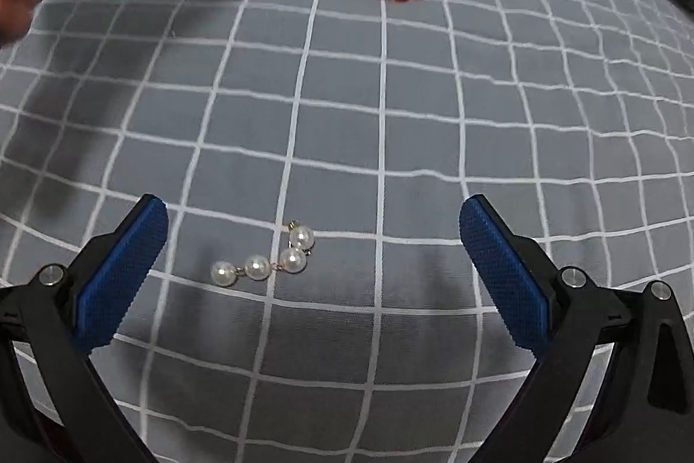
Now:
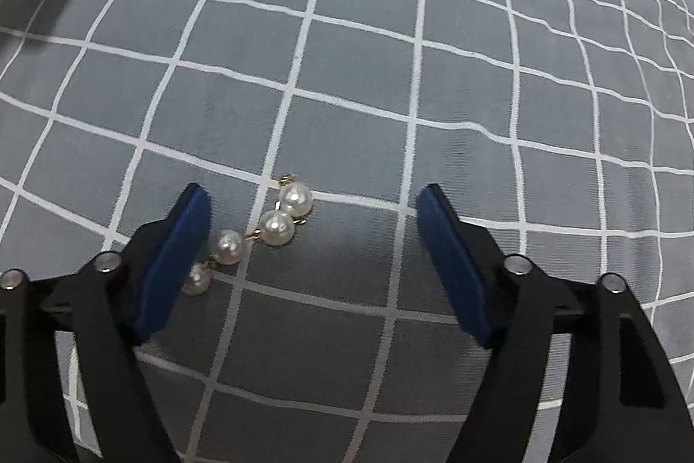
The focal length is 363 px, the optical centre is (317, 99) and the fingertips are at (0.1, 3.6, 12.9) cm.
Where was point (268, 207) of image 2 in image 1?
[283, 245]
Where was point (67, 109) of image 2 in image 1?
[115, 186]
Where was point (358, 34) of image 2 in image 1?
[335, 112]
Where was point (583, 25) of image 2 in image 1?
[524, 70]
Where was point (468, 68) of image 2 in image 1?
[422, 127]
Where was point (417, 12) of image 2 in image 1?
[380, 87]
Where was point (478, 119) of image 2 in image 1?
[432, 166]
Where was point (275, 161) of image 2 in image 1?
[284, 213]
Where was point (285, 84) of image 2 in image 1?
[285, 156]
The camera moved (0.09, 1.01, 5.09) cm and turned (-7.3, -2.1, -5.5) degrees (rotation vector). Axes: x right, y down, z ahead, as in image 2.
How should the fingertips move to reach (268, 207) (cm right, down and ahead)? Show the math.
In image 1: (283, 245)
Lens distortion: too large to triangulate
Depth ~ 11.7 cm
Right of the camera ~ -1.7 cm
Down from the camera ~ 3.6 cm
Offset = (right, down, depth) - fingertips = (-1.7, 3.6, 11.7) - (0.1, 3.6, 12.9) = (-1.8, 0.0, -1.2) cm
Is that point where the fingertips would close? yes
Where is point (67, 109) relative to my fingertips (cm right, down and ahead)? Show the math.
In image 1: (115, 186)
Lens distortion: too large to triangulate
Depth ~ 12.8 cm
Right of the camera ~ -10.6 cm
Down from the camera ~ 0.4 cm
Offset = (right, down, depth) - fingertips = (-10.6, 0.4, 12.8) - (0.1, 3.6, 12.9) = (-10.7, -3.2, -0.1) cm
Is that point where the fingertips would close? no
